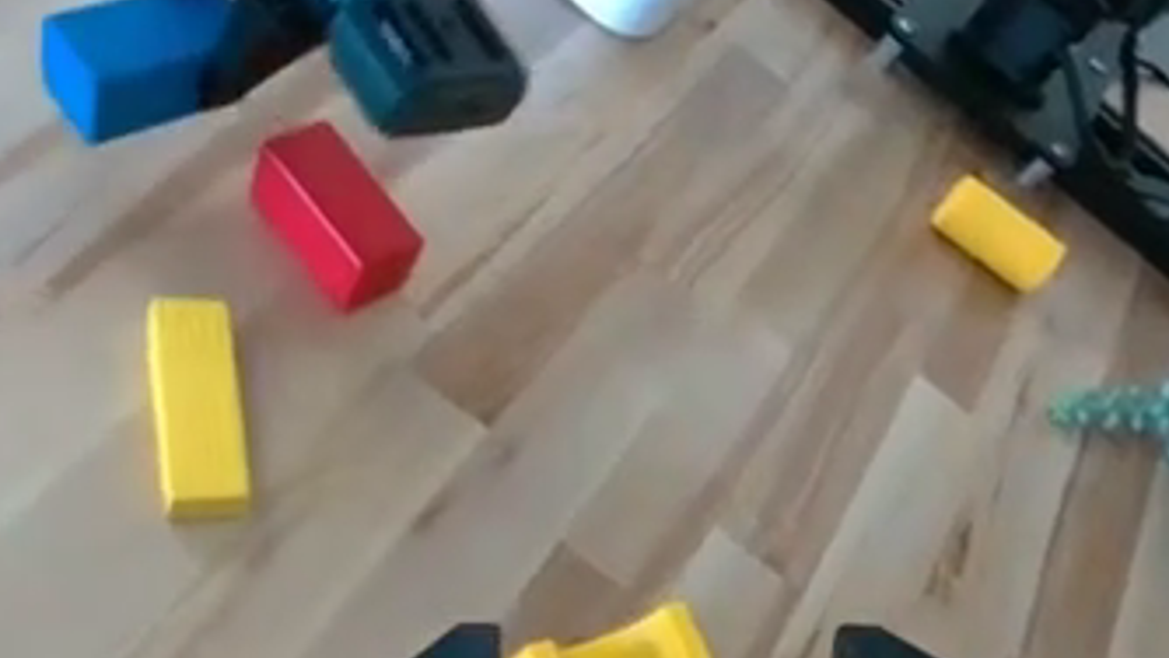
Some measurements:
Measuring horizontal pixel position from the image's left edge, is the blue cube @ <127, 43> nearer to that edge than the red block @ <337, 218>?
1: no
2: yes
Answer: 2
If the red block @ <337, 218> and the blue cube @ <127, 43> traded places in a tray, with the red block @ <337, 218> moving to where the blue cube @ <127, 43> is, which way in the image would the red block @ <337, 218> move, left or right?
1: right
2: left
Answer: 2
